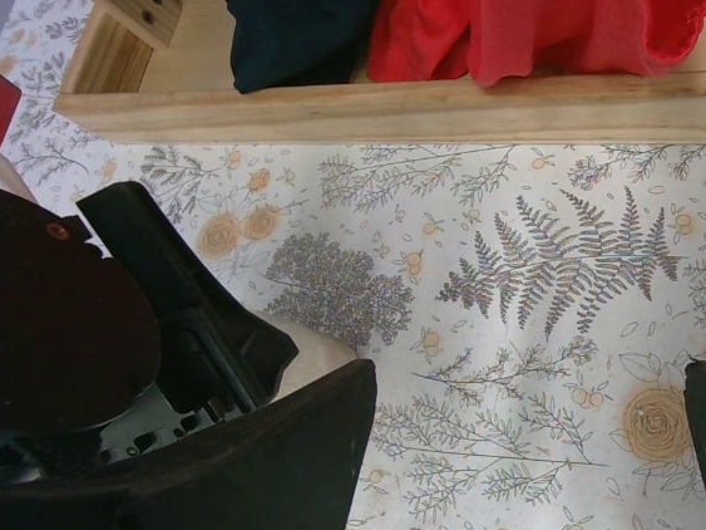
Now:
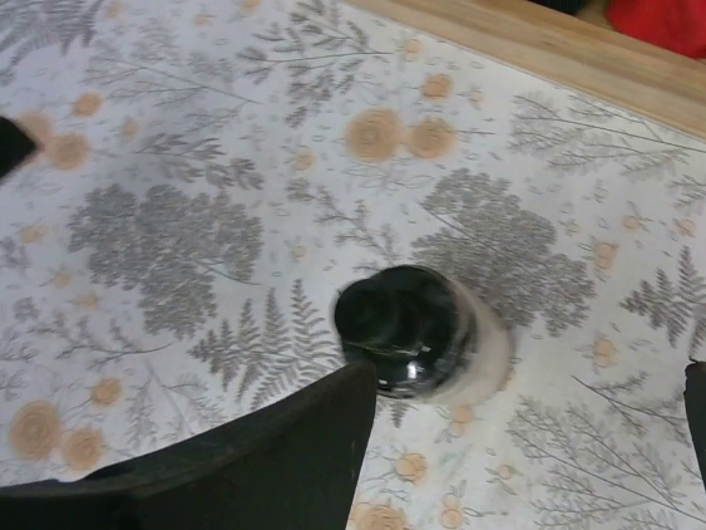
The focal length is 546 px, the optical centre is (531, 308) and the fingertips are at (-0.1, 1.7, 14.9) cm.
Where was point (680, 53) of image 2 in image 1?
[422, 82]
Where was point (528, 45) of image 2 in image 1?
[305, 120]
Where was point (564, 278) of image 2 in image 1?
[387, 293]
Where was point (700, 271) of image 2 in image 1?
[493, 247]
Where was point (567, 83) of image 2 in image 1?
[353, 139]
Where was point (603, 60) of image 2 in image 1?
[355, 109]
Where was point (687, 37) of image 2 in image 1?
[423, 68]
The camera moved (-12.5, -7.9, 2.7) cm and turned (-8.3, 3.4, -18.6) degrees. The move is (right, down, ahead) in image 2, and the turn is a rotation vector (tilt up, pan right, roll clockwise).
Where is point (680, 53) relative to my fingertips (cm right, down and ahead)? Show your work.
Match in image 1: (422, 82)
Lens distortion: small
Corrected for the turn = (422, 82) rotated by (8.3, -3.4, 18.6) degrees = (477, -50)
Shift in x = 477 − 680 = -203 px
Pixels from centre = 477 − 531 = -54 px
Depth = (focal length × move right − pixels from centre × move ahead) ÷ shift = (546 × (-12.5) − (-54) × 2.7) ÷ (-203) = (-6825 − (-145.8)) ÷ (-203) = -6679.2 ÷ (-203) = 32.9 cm
Right of the camera = (x − centre x) × depth ÷ focal length = (680 − 531) × 32.9 ÷ 546 = 9.0 cm
Down from the camera = (y − centre y) × depth ÷ focal length = (53 − 308) × 32.9 ÷ 546 = -15.4 cm
From the fingertips = (right, down, depth) − fingertips = (9.0, -15.4, 32.9) − (-0.1, 1.7, 14.9) = (9.1, -17.1, 18.0) cm
Between the fingers? no
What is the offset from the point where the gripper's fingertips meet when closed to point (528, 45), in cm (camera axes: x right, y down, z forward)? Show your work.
Match in image 1: (305, 120)
Lens distortion: small
Corrected for the turn = (305, 120) rotated by (8.3, -3.4, 18.6) degrees = (341, -55)
Shift in x = 341 − 528 = -187 px
Pixels from centre = 341 − 531 = -190 px
Depth = (focal length × move right − pixels from centre × move ahead) ÷ shift = (546 × (-12.5) − (-190) × 2.7) ÷ (-187) = (-6825 − (-513)) ÷ (-187) = -6312 ÷ (-187) = 33.8 cm
Right of the camera = (x − centre x) × depth ÷ focal length = (528 − 531) × 33.8 ÷ 546 = -0.2 cm
Down from the camera = (y − centre y) × depth ÷ focal length = (45 − 308) × 33.8 ÷ 546 = -16.3 cm
From the fingertips = (right, down, depth) − fingertips = (-0.2, -16.3, 33.8) − (-0.1, 1.7, 14.9) = (-0.1, -18.0, 18.9) cm
Between the fingers? no
